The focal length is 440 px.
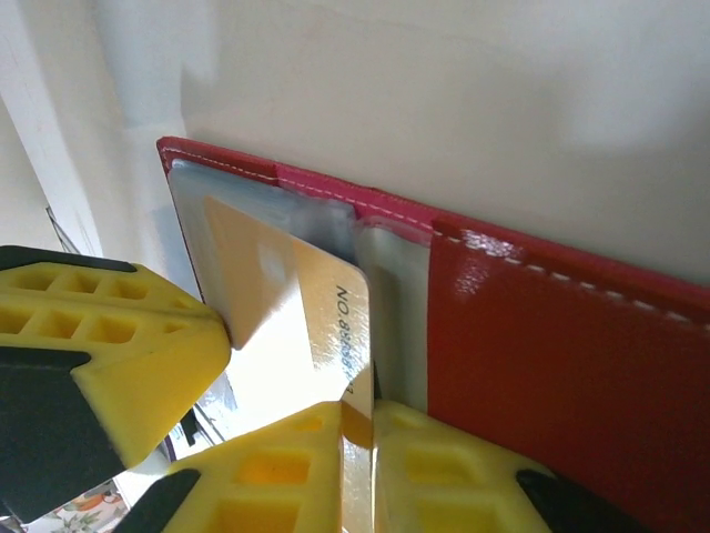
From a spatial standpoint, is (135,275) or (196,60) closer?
(196,60)

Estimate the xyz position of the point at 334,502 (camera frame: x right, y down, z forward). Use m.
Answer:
(-0.003, 0.034, 0.062)

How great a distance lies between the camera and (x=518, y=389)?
0.210ft

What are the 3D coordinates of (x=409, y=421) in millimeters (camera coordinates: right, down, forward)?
(10, 28, 80)

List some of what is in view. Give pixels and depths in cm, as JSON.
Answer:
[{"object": "orange card", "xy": [277, 322], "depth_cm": 10.4}]

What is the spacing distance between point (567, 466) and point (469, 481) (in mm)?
15

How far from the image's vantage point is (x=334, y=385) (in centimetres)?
9.5

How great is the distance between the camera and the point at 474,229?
0.060m

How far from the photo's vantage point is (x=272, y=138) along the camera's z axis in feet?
0.303

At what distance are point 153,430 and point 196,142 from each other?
0.077 m

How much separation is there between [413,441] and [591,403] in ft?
0.094

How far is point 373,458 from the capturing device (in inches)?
3.58

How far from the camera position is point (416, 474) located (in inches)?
2.79

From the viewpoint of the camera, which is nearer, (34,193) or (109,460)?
(109,460)

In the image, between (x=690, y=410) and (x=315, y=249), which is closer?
(x=690, y=410)

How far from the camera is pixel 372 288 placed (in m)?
0.080

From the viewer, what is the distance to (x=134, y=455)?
0.365ft

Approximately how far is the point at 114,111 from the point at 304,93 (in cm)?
13.3
